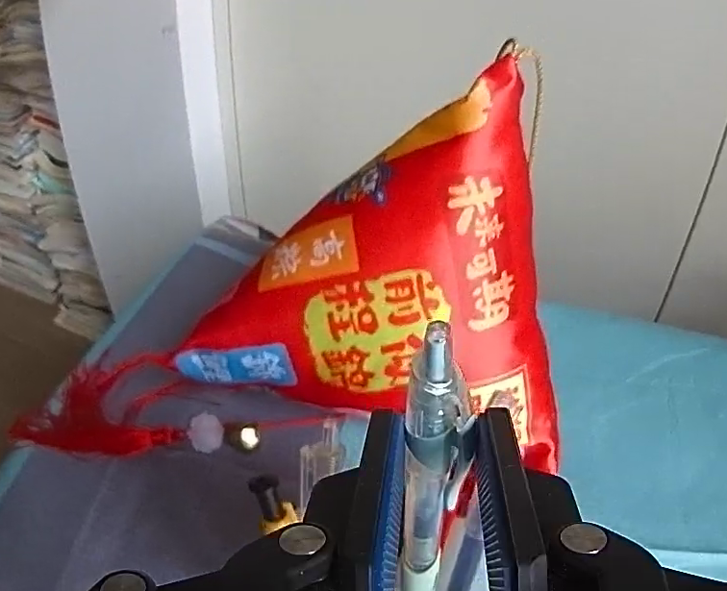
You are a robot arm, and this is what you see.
1. Could you estimate how far the surface at <204, 201> is from the camera?
Options: 31.7 cm | 68.7 cm | 323.1 cm | 148.9 cm
68.7 cm
2. Could you estimate how far the surface at <438, 64> is from the camera?
Options: 35.9 cm | 53.5 cm
53.5 cm
3. Could you estimate how far the surface at <144, 25> is from the camera?
Options: 55.0 cm | 37.2 cm
55.0 cm
4. Could you estimate how far the surface at <265, 25> is from the camera?
Options: 28.0 cm | 57.3 cm | 239.1 cm | 117.0 cm
57.3 cm
5. Could you estimate how far the surface at <544, 386> is from the camera?
Options: 73.2 cm | 45.9 cm | 28.7 cm
28.7 cm
